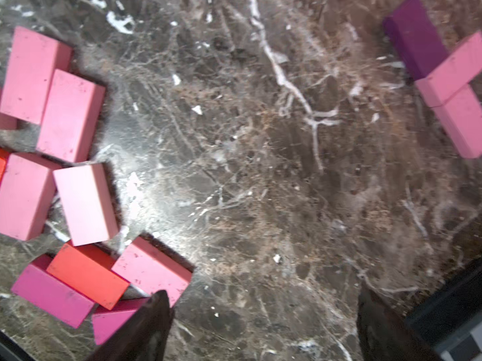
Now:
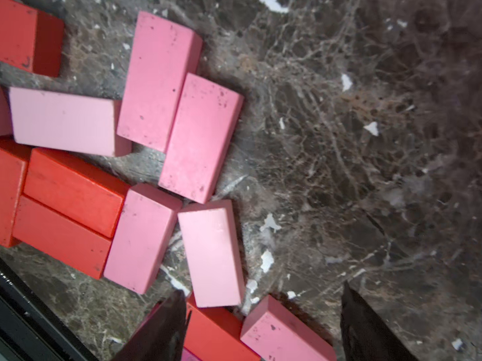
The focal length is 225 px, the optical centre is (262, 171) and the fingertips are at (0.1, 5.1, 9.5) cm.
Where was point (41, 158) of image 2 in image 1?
out of view
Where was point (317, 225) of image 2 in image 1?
[169, 178]
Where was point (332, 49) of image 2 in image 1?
[164, 58]
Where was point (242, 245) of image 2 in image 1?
[114, 198]
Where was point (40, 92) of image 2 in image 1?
out of view
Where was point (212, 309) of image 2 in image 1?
[87, 247]
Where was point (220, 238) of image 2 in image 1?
[89, 188]
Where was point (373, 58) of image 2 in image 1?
[191, 65]
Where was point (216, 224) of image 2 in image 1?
[84, 177]
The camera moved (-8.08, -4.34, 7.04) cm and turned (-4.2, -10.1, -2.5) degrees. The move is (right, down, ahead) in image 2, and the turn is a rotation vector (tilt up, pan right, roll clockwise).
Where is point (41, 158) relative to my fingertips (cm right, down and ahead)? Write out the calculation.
In image 1: out of view, so can't triangulate
Depth ≈ 13.0 cm
Right of the camera = (x − centre x) × depth ÷ focal length = (41 − 262) × 13.0 ÷ 225 = -12.8 cm
Down from the camera = (y − centre y) × depth ÷ focal length = (158 − 171) × 13.0 ÷ 225 = -0.8 cm
Offset = (right, down, depth) − fingertips = (-12.8, -0.8, 13.0) − (0.1, 5.1, 9.5) = (-12.9, -5.9, 3.5) cm
Is that point where the fingertips would close? no
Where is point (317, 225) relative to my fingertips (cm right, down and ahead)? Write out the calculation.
In image 1: (169, 178)
Lens distortion: small
With the camera's turn undone = (169, 178) rotated by (4.2, 10.1, 2.5) degrees = (213, 159)
Shift in x = 213 − 317 = -104 px
Pixels from centre = 213 − 262 = -49 px
Depth = (focal length × move right − pixels from centre × move ahead) ÷ shift = (225 × (-8.08) − (-49) × 7.04) ÷ (-104) = (-1818 − (-344.96)) ÷ (-104) = -1473.04 ÷ (-104) = 14.2 cm
Right of the camera ≈ 3.5 cm
Down from the camera ≈ 3.1 cm
Offset = (right, down, depth) − fingertips = (3.5, 3.1, 14.2) − (0.1, 5.1, 9.5) = (3.4, -2.0, 4.7) cm
Is that point where the fingertips would close? no
